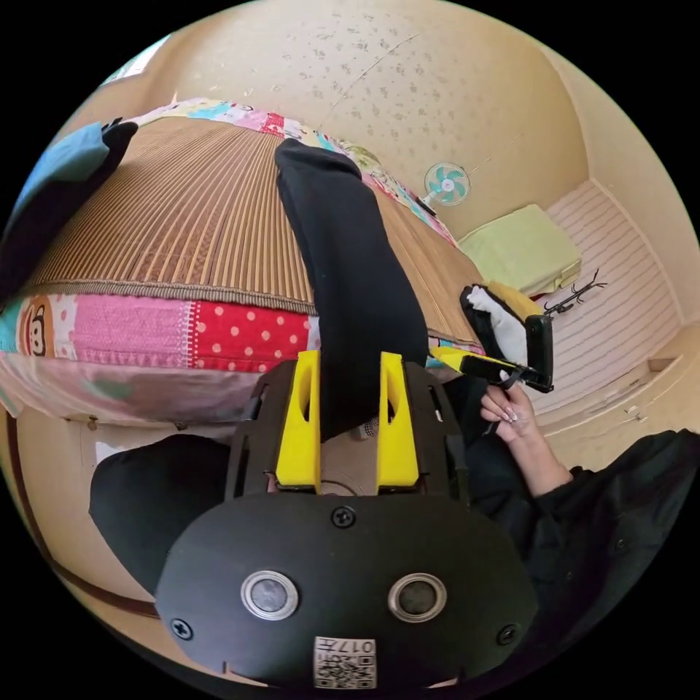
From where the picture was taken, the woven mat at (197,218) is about 152 mm away.
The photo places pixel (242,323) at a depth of 151 mm.
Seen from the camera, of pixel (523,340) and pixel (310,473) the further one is pixel (523,340).
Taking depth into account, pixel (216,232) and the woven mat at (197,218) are 38 mm apart.
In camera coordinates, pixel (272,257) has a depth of 188 mm.
